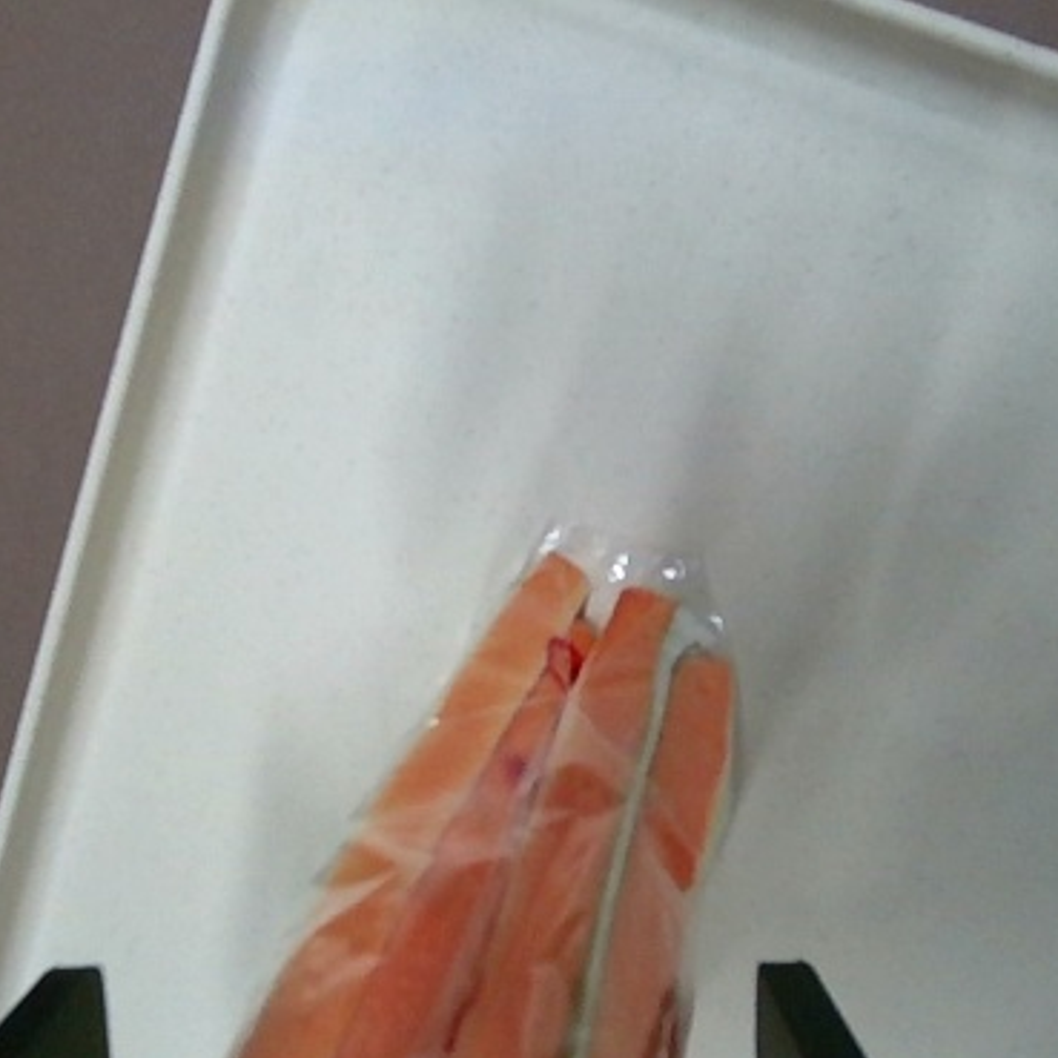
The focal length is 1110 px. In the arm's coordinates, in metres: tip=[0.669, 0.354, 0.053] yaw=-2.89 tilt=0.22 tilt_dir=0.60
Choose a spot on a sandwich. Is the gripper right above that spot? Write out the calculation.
Sandwich: at (514, 984)
Where the gripper would land: (442, 974)
Error right in the picture ≈ 0.016 m
Error up in the picture ≈ 0.014 m
Picture right, in the arm's axes = (cos(yaw), sin(yaw)) = (cos(-2.89), sin(-2.89)) = (-0.969, -0.249)
Picture up, in the arm's axes = (-sin(yaw), cos(yaw)) = (0.249, -0.969)
Move = error right × picture right + error up × picture up = 0.016 × (-0.969, -0.249) + 0.014 × (0.249, -0.969) = (-0.012, -0.018) m
Goal = tip + move = (0.669, 0.354) + (-0.012, -0.018) = (0.657, 0.336) m
Length of the move = √((-0.012)² + (-0.018)²) = 0.022 m
Lined up (within 0.02 m)? 0.022 ≥ 0.02, so no
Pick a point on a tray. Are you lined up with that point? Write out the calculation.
Tray: at (1016, 477)
Where the gripper would land: (442, 974)
Error right in the picture ≈ 0.083 m
Error up in the picture ≈ 0.064 m
Picture right, in the arm's axes = (cos(yaw), sin(yaw)) = (cos(-2.89), sin(-2.89)) = (-0.969, -0.249)
Picture up, in the arm's axes = (-sin(yaw), cos(yaw)) = (0.249, -0.969)
Move = error right × picture right + error up × picture up = 0.083 × (-0.969, -0.249) + 0.064 × (0.249, -0.969) = (-0.064, -0.083) m
Goal = tip + move = (0.669, 0.354) + (-0.064, -0.083) = (0.605, 0.271) m
Length of the move = √((-0.064)² + (-0.083)²) = 0.105 m
Lined up (within 0.02 m)? 0.105 ≥ 0.02, so no
